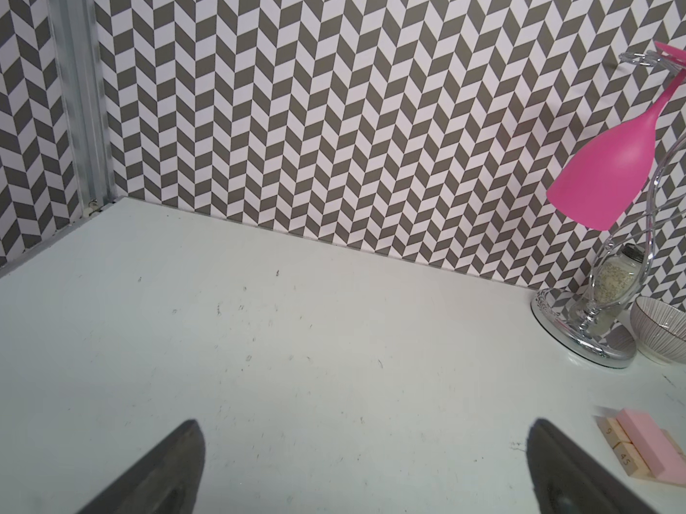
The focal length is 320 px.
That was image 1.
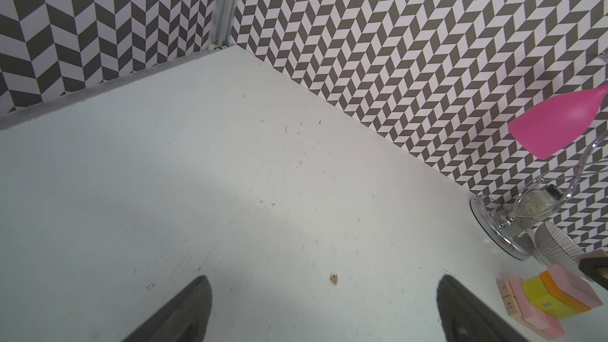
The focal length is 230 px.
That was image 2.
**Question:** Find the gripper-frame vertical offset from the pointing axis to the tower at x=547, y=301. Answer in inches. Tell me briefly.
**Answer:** It's 9.2in down.

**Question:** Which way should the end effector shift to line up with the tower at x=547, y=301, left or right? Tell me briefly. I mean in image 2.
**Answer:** That's right.

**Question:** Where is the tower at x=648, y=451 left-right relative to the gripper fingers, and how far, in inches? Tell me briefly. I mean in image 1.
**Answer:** 11.0in right, approximately.

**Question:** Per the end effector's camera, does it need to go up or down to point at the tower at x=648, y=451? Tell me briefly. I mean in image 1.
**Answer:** Shift down.

